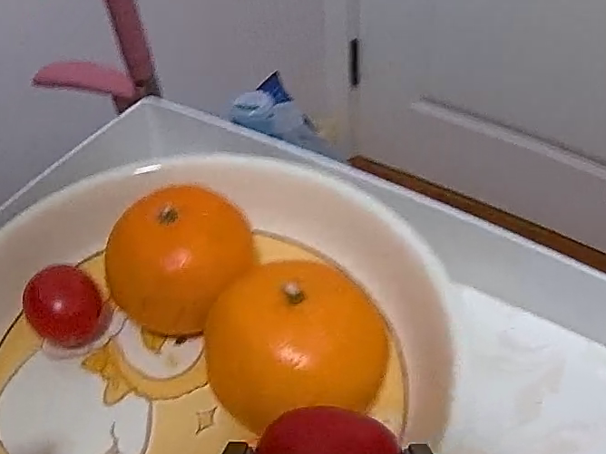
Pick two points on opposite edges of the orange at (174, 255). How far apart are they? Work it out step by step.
True size ≈ 5.6 cm
Endpoints: (128, 316), (221, 196)
Apparent size = √((221 - 128)² + (316 - 196)²) = 152 px
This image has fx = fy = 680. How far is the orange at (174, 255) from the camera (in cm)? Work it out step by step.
Depth = focal length × true size / apparent size = 680 × 5.6 / 152 = 25.1 cm
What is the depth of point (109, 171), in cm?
28.1
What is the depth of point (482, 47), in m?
1.138
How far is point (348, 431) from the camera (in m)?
0.136
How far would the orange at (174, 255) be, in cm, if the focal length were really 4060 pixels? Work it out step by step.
Depth = focal length × true size / apparent size = 4060 × 5.6 / 152 = 149.6 cm
